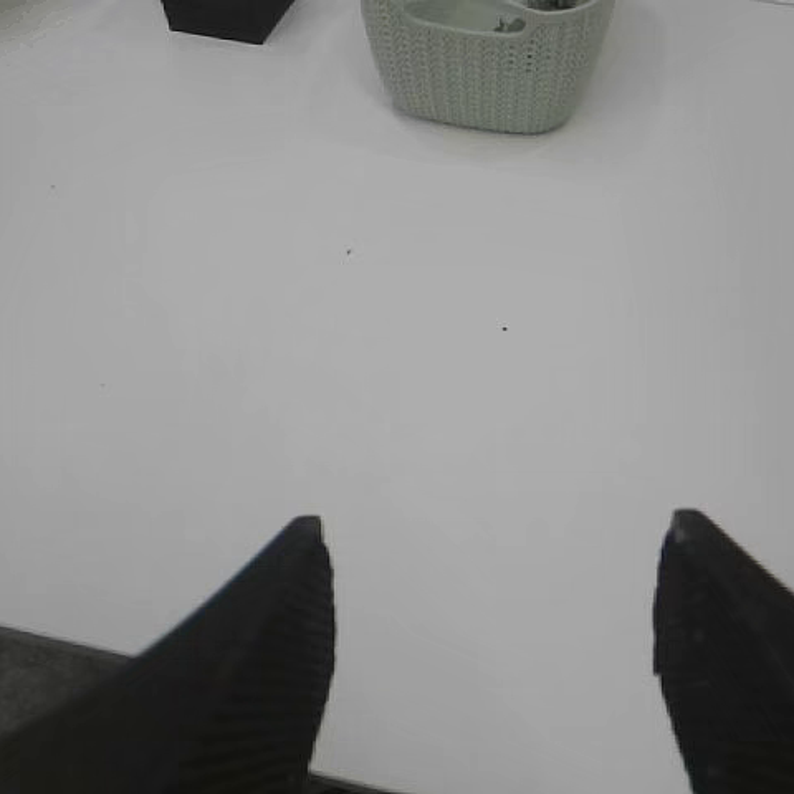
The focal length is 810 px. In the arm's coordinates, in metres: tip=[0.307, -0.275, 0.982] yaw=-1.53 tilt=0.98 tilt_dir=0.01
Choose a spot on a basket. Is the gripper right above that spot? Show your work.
Basket: pixel (483, 75)
Where the gripper would land: (458, 736)
Gap right in the picture ≈ 0.013 m
Gap up in the picture ≈ 0.356 m
Picture right, in the arm's axes = (cos(yaw), sin(yaw)) = (cos(-1.53), sin(-1.53)) = (0.041, -0.999)
Picture up, in the arm's axes = (-sin(yaw), cos(yaw)) = (0.999, 0.041)
Move = gap right · picture right + gap up · picture up = 0.013 · (0.041, -0.999) + 0.356 · (0.999, 0.041) = (0.356, 0.002) m
New position = tip + move = (0.307, -0.275) + (0.356, 0.002) = (0.663, -0.273) m
Distance to move = √(0.356² + 0.002²) = 0.356 m
Lined up (within 0.02 m)? 0.356 ≥ 0.02, so no
